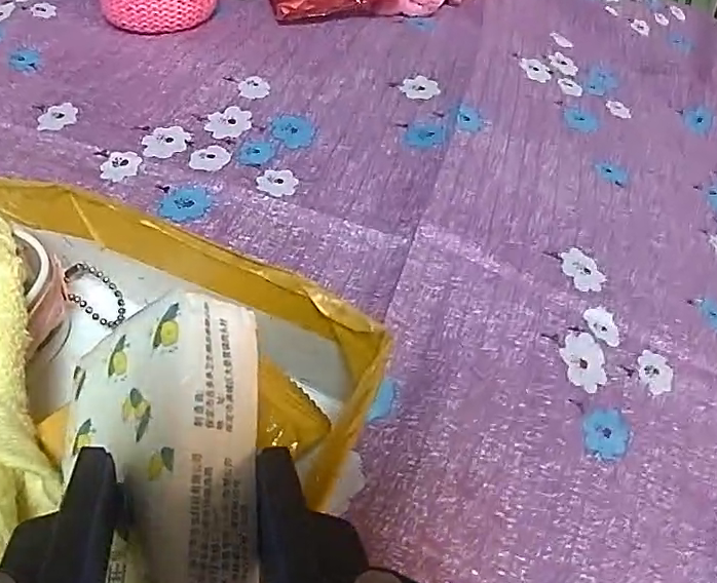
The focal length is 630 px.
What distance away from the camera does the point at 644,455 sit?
209 mm

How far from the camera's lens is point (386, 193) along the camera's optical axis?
0.903 ft

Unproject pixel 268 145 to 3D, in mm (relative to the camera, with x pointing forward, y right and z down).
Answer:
(290, -41, -69)

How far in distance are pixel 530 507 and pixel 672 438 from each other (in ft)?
0.234

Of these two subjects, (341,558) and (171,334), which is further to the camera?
(171,334)

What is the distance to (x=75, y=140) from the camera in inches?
10.75

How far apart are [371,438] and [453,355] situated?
0.147ft

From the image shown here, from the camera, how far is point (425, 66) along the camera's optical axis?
1.175 feet

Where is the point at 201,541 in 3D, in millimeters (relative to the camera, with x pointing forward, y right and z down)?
(98, -25, 42)

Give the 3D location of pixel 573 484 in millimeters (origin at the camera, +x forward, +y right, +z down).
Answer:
(195, 74, 62)

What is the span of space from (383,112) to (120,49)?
0.522 ft

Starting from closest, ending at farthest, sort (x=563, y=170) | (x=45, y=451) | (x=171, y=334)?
(x=171, y=334)
(x=45, y=451)
(x=563, y=170)

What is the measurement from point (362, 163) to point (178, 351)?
196 mm

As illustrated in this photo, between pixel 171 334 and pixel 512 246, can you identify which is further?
pixel 512 246

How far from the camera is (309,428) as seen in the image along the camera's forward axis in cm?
16.1

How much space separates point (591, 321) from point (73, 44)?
0.317 metres

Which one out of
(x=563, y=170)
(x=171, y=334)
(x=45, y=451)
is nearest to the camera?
(x=171, y=334)

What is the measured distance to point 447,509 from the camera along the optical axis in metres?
0.183

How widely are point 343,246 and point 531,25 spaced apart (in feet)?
0.917

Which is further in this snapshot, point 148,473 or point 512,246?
point 512,246

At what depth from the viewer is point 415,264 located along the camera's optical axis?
0.247 metres

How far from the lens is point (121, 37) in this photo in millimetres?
343

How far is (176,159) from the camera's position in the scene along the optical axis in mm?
274
